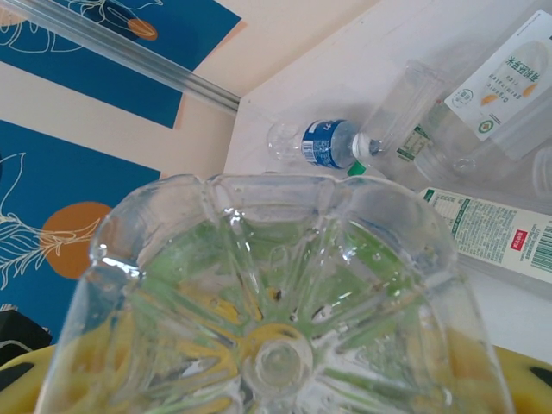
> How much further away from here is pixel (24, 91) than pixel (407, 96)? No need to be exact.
33 centimeters
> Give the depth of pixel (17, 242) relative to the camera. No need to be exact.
62 centimeters
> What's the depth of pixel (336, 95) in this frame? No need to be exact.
52 centimeters
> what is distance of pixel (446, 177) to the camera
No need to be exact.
29 centimeters
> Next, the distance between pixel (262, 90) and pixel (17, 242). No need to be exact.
57 centimeters
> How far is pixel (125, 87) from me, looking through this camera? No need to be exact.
75 centimeters
